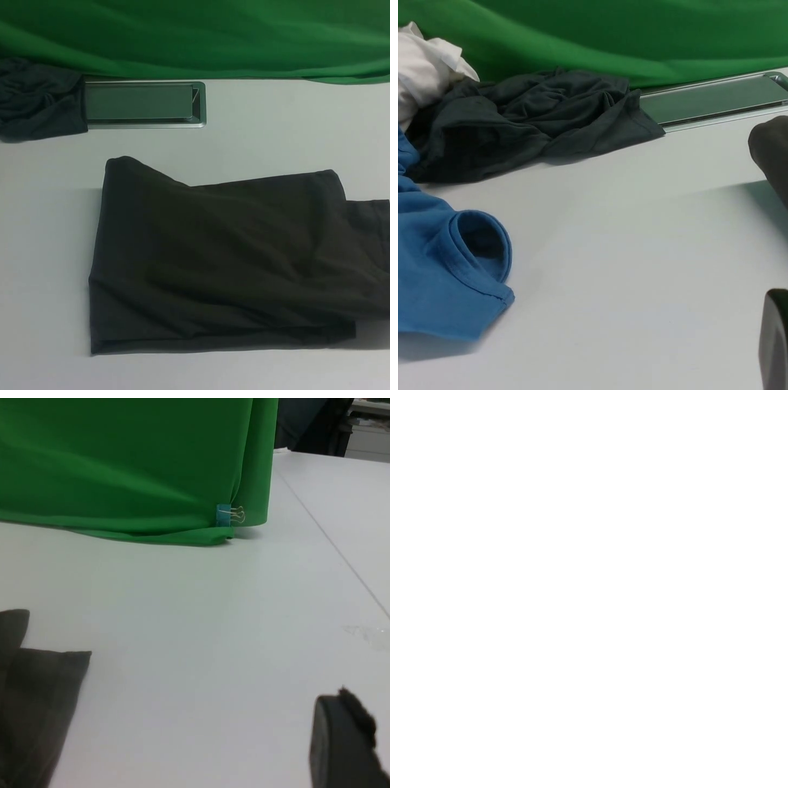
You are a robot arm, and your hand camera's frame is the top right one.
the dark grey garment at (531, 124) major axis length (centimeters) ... 24.4
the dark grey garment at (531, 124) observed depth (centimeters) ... 51.0
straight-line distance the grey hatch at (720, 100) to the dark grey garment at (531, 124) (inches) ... 9.1
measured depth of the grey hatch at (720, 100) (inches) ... 23.2
